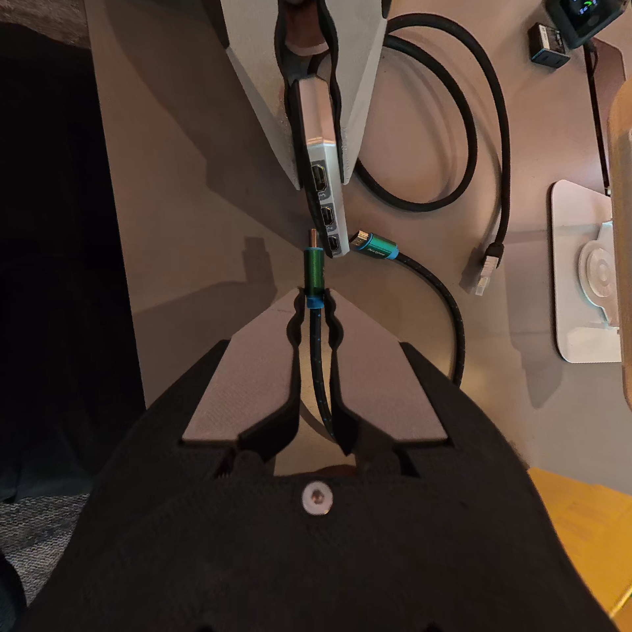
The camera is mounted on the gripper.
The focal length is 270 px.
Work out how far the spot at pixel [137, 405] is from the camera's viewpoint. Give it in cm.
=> Approx. 29 cm
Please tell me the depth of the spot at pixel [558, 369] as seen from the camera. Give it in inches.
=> Approx. 12 in
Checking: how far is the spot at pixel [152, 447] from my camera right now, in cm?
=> Approx. 6 cm
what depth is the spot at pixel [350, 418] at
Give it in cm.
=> Approx. 7 cm
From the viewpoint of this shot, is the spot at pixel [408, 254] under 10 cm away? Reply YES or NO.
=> NO
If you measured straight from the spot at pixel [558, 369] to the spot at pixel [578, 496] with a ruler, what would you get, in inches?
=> Approx. 6 in
